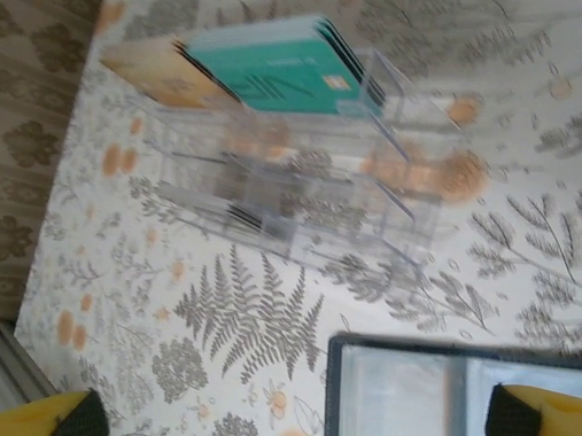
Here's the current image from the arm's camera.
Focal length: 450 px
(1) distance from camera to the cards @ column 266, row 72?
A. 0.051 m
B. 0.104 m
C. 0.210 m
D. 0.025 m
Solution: C
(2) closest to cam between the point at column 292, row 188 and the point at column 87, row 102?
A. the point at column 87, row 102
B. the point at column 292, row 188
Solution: B
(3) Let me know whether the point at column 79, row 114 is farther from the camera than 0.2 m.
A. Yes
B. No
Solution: A
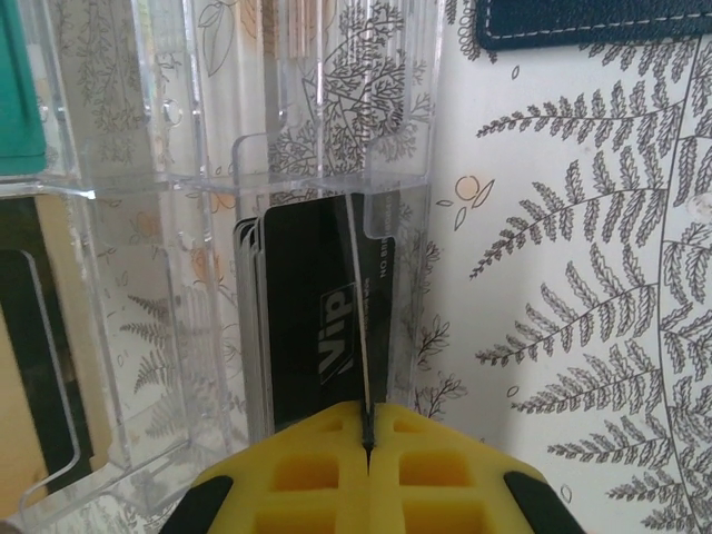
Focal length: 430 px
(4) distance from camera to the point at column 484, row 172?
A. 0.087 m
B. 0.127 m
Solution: B
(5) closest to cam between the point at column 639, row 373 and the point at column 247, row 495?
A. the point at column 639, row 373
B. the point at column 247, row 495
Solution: B
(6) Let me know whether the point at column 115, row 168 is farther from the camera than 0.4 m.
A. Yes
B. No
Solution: B
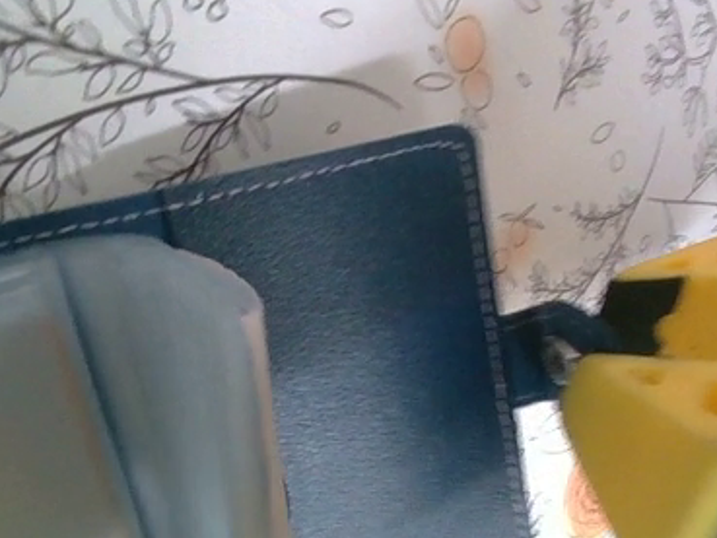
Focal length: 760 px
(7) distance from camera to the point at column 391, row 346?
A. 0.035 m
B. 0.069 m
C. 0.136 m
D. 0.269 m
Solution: C
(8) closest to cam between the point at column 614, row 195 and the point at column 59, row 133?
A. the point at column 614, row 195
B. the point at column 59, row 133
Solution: B
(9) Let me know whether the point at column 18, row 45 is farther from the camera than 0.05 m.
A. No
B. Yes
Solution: B
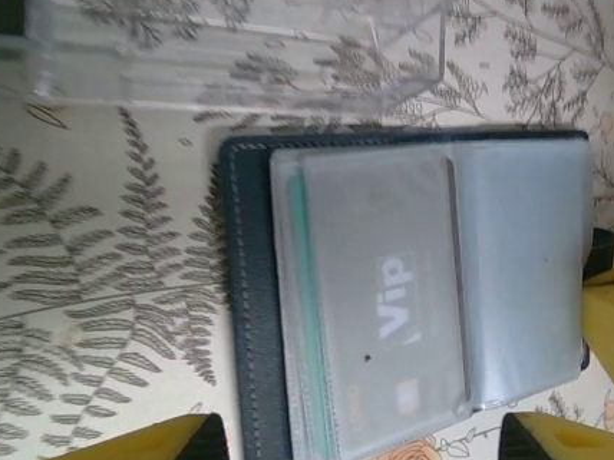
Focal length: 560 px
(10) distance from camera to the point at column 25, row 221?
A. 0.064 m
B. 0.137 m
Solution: B
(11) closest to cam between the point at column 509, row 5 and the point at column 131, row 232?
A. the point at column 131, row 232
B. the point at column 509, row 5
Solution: A
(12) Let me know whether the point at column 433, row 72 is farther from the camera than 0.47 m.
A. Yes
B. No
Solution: B
